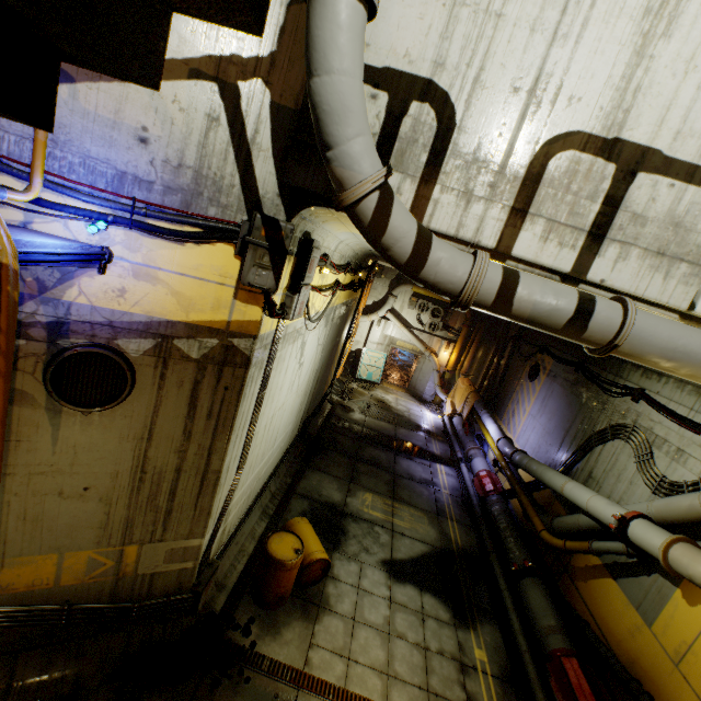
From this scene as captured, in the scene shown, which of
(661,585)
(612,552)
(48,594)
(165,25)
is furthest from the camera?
(612,552)

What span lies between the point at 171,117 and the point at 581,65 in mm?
4082

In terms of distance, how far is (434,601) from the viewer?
8.10 meters

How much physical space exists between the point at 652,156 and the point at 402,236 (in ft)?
8.82

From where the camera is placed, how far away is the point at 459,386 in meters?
20.3

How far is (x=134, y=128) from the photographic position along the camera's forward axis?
3.36m

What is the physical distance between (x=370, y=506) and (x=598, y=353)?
874 cm

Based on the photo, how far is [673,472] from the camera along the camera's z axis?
726 cm

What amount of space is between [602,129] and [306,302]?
419cm

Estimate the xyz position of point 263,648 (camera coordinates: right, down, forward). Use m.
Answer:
(-1.51, 5.17, 6.07)

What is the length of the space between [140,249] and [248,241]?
112cm

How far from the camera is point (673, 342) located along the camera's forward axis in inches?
130

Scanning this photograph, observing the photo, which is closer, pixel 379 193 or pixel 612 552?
pixel 379 193

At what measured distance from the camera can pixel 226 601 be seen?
21.7ft

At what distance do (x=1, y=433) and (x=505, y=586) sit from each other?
10.4 meters

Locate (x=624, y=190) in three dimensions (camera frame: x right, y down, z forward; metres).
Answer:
(2.84, -1.66, 3.63)

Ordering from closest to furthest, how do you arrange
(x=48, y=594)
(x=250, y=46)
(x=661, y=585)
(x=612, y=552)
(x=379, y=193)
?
(x=379, y=193), (x=250, y=46), (x=48, y=594), (x=661, y=585), (x=612, y=552)

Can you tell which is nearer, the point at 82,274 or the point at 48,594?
the point at 82,274

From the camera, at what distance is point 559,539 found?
8.57 m

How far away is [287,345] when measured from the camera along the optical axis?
629 cm

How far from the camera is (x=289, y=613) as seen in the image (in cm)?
679

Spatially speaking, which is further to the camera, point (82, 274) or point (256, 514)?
point (256, 514)

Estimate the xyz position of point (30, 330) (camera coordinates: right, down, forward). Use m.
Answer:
(-3.25, -0.21, 3.56)
